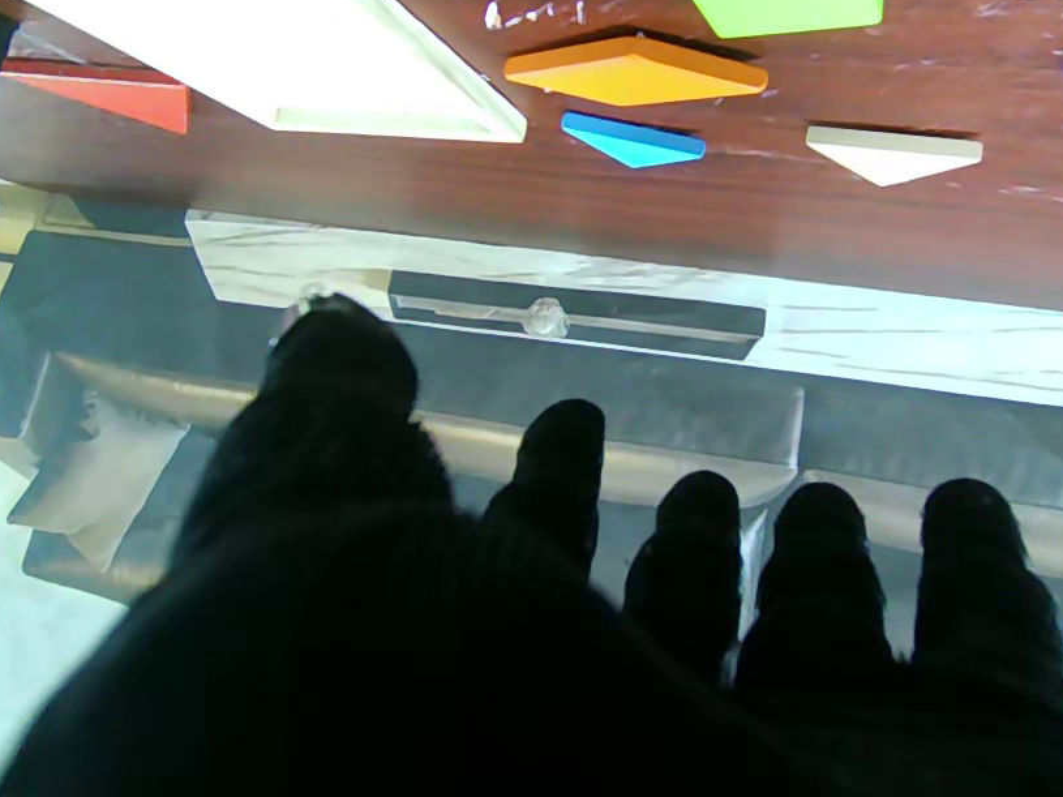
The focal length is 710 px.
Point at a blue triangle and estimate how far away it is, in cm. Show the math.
Pixel: (642, 146)
Edges: (566, 132), (696, 159)
Size in the image = sqrt((696 - 566)^2 + (159 - 132)^2) = 133 px
Physical size: about 5.9 cm
Distance from the camera = focal length * physical size / size in the image = 710 * 5.9 / 133 = 31.5 cm
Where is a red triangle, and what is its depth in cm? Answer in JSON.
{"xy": [137, 94], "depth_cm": 37.4}
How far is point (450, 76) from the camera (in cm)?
27.5
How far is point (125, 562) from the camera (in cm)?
75.9
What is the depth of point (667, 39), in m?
0.239
